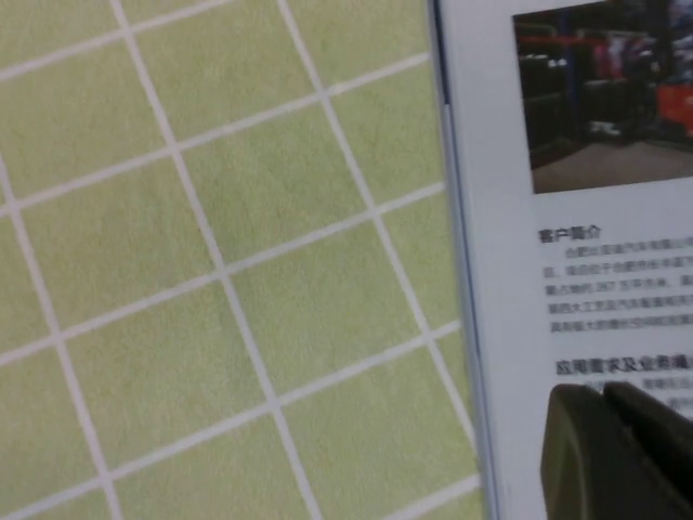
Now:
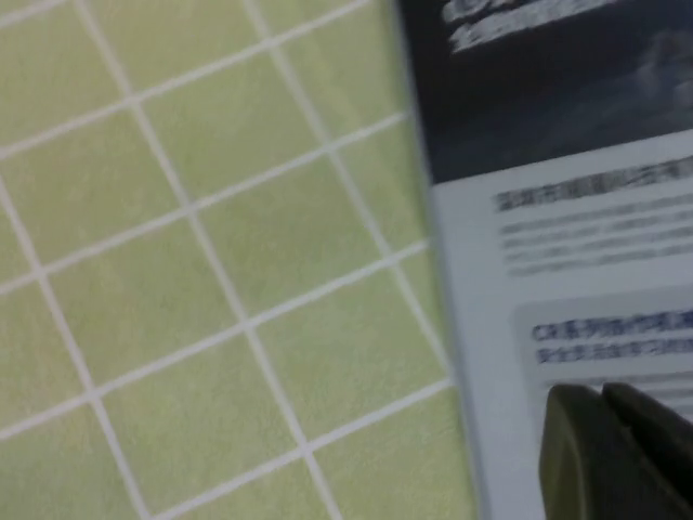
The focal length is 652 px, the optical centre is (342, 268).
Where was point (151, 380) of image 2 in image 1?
[294, 260]
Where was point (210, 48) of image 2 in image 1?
out of view
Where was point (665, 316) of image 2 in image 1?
out of view
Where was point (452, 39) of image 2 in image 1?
out of view
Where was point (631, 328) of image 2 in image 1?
out of view
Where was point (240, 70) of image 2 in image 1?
out of view
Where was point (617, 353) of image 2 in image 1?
out of view
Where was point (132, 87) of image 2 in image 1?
out of view
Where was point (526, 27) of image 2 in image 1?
out of view
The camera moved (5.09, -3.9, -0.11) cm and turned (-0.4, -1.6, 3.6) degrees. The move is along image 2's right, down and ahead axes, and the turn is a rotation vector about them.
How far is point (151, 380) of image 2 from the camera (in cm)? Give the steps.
In image 1: (294, 260)
Lens distortion: small
Corrected for the turn = (294, 260) rotated by (0.4, 1.6, -3.6) degrees = (312, 258)
Parallax in x = 312 - 151 = 161 px
Pixels from centre = 312 - 342 = -30 px
Depth = (focal length × move right - pixels from centre × move ahead) / parallax = (652 × 5.09 - (-30) × (-0.11)) / 161 = (3318.68 - 3.3) / 161 = 3315.38 / 161 = 20.6 cm
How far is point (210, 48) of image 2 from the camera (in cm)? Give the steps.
In image 1: out of view, so can't triangulate
Depth by eye ≈ 23.1 cm
